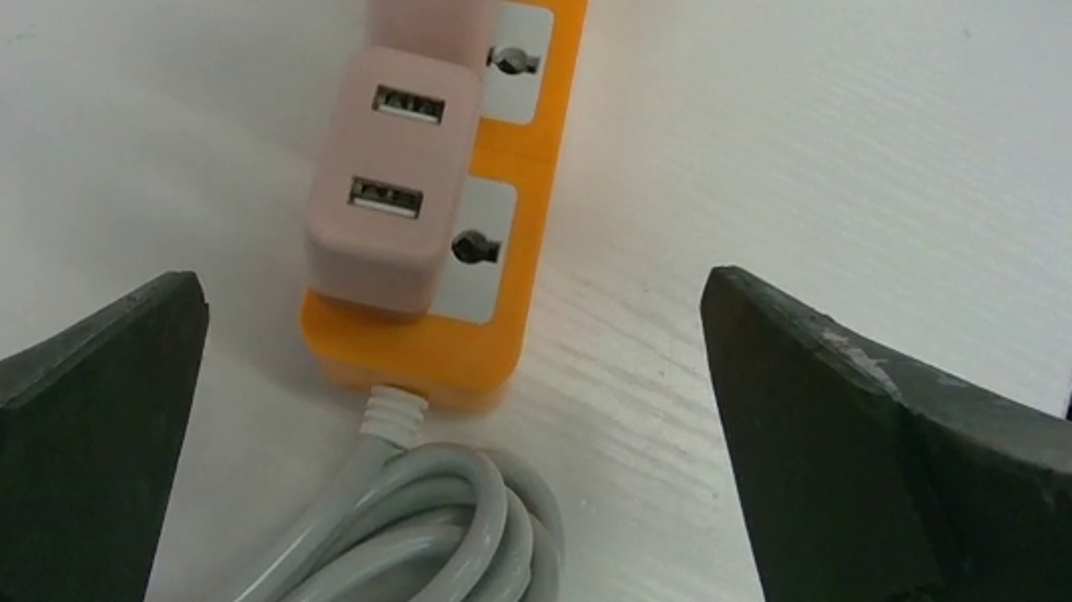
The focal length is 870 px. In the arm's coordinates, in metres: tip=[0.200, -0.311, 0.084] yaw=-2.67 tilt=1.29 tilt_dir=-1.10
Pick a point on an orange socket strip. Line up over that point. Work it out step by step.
Orange socket strip: pixel (430, 356)
Spot straight below the gripper: (461, 341)
Offset right in the image: about -0.007 m
Offset up in the image: about -0.003 m
Image right, in the arm's axes = (cos(yaw), sin(yaw)) = (cos(-2.67), sin(-2.67)) = (-0.891, -0.454)
Image up, in the arm's axes = (-sin(yaw), cos(yaw)) = (0.454, -0.891)
Move = offset right * image right + offset up * image up = -0.007 * (-0.891, -0.454) + (-0.003) * (0.454, -0.891) = (0.005, 0.006) m
Target = tip + move = (0.200, -0.311) + (0.005, 0.006) = (0.205, -0.305) m
Distance to move = sqrt(0.005^2 + 0.006^2) = 0.008 m
Lined up before the move (within 0.02 m)? 0.008 < 0.02, so yes
